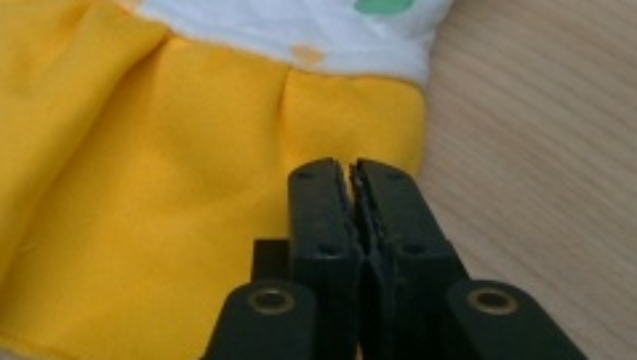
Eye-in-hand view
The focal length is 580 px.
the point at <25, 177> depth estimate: 4 inches
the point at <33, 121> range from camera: 4 inches
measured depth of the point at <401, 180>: 4 inches
